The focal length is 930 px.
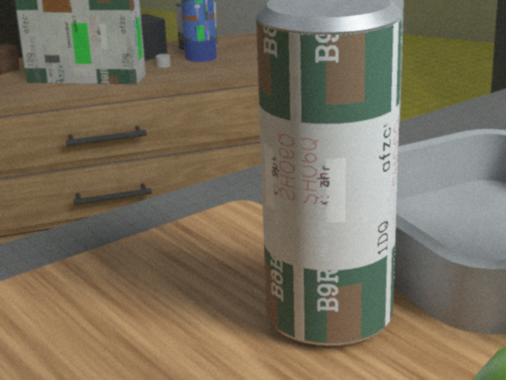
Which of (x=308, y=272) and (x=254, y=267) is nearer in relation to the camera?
(x=308, y=272)

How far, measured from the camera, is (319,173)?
33.7 centimetres

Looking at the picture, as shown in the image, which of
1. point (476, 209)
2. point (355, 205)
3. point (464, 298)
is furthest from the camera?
point (476, 209)

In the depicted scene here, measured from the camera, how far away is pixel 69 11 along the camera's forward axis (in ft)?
5.17

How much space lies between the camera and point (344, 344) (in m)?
0.37

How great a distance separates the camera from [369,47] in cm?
32.0

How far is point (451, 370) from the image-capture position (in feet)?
1.17

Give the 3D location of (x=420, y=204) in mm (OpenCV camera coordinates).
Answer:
(87, 8, 483)

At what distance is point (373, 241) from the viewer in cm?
35.3

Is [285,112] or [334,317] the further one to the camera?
[334,317]

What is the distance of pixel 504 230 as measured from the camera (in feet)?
1.49

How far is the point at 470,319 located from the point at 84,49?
1314mm

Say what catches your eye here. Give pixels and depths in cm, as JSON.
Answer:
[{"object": "can", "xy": [329, 165], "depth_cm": 33.5}]

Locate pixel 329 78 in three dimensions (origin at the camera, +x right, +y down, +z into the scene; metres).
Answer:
(0.026, -0.038, 0.322)

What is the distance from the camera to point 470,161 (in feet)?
1.65

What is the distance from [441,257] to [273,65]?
11.0cm

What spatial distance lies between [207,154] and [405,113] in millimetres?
1534

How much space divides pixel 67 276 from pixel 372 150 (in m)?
0.17
